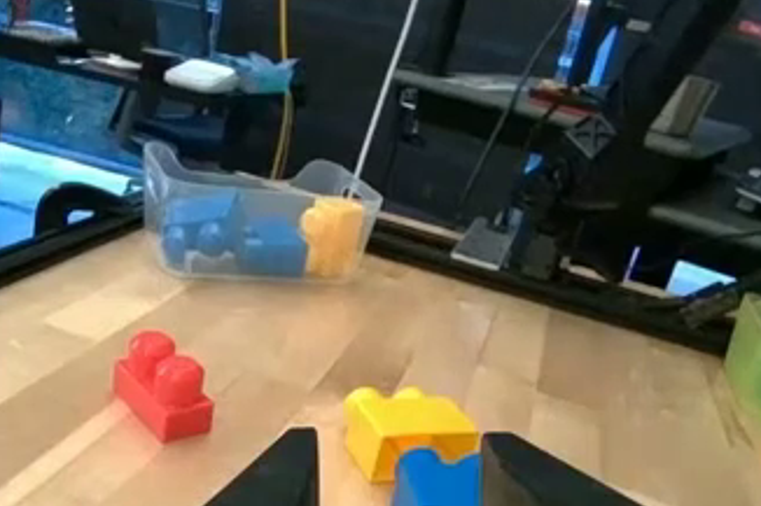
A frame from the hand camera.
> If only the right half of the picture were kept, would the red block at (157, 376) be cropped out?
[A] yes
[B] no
A
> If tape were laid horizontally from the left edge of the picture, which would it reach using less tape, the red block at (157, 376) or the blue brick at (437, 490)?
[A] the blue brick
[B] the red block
B
